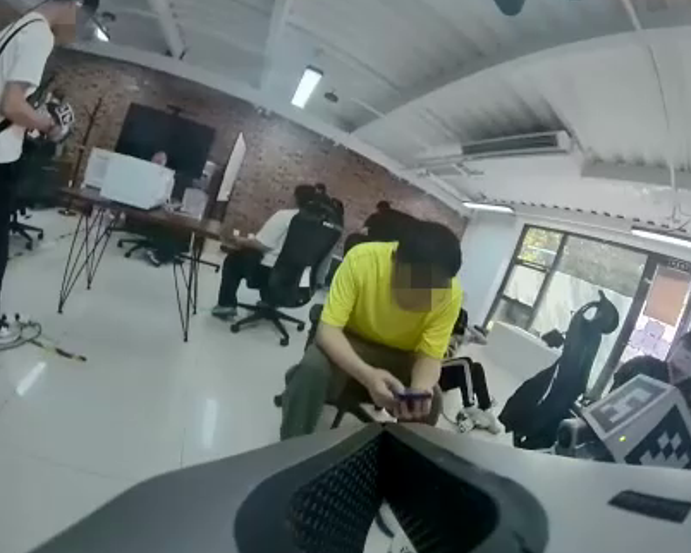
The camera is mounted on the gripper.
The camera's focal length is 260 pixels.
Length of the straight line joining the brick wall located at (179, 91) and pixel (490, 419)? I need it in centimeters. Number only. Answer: 576.6
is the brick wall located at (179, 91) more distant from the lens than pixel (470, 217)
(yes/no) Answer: no
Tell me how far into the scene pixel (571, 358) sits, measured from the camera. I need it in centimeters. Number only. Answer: 90.4
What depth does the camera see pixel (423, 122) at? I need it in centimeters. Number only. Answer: 345.0
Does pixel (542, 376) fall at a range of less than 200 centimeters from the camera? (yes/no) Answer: yes
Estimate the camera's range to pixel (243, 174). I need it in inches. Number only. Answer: 160.6
